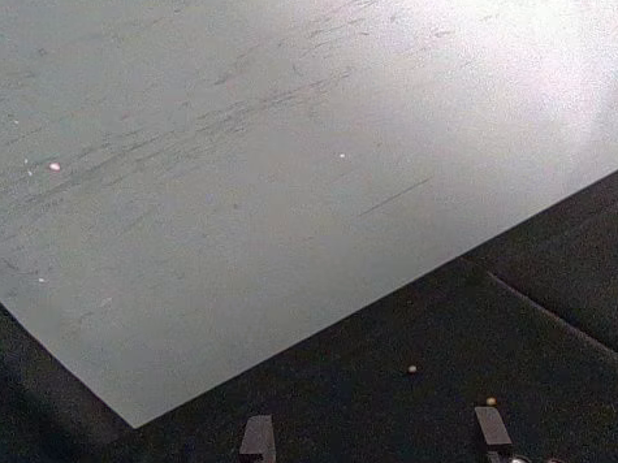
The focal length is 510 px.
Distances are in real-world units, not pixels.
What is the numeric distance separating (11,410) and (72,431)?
0.067 meters

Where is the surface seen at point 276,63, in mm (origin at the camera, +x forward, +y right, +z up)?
(638, -40, 209)

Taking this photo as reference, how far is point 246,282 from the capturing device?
2.365ft

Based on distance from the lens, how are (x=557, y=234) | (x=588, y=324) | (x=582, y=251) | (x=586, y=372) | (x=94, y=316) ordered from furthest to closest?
(x=94, y=316), (x=557, y=234), (x=582, y=251), (x=588, y=324), (x=586, y=372)

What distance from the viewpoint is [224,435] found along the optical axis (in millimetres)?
365

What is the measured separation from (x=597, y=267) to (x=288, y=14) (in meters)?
0.459

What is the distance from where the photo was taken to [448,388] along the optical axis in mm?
318

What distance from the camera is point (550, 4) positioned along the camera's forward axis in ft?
2.306

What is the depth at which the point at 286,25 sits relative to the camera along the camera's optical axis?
0.627 m

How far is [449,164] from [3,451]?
652 mm

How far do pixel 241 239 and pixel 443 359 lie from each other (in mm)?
408

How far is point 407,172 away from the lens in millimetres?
729

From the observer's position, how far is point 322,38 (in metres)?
0.642

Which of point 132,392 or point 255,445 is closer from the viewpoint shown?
point 255,445

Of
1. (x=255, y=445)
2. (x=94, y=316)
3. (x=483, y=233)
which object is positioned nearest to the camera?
(x=255, y=445)

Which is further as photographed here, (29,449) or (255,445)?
(29,449)

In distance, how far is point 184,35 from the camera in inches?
23.81

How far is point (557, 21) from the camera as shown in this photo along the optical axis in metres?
0.714

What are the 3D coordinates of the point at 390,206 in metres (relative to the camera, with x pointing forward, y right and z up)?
(0.739, 0.120, 0.037)

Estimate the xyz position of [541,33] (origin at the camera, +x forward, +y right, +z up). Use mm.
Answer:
(714, 338, 289)

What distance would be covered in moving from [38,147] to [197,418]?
0.386 m

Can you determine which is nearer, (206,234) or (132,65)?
(132,65)

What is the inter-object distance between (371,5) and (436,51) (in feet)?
0.361
